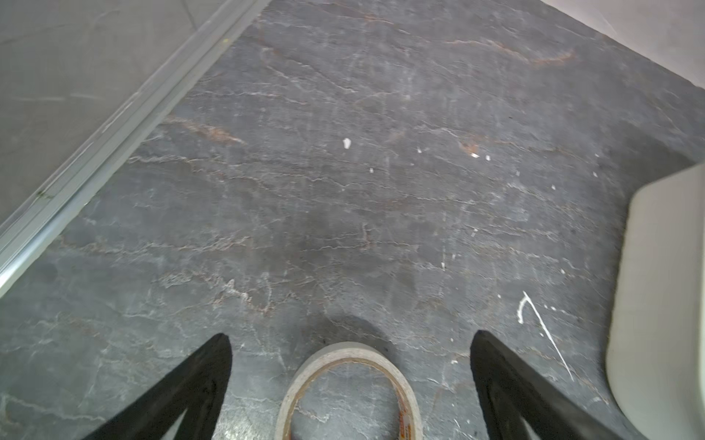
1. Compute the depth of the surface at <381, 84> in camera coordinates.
Around 26.1 cm.
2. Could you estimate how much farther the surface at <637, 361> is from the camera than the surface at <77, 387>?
Around 2.5 cm.
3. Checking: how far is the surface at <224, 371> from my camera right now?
Around 9.3 cm.
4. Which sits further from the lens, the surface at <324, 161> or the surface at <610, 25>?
The surface at <610, 25>.
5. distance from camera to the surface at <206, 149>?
Around 21.5 cm.
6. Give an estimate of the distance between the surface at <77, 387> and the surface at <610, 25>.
Around 67.1 cm.
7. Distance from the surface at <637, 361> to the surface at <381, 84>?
Around 30.4 cm.
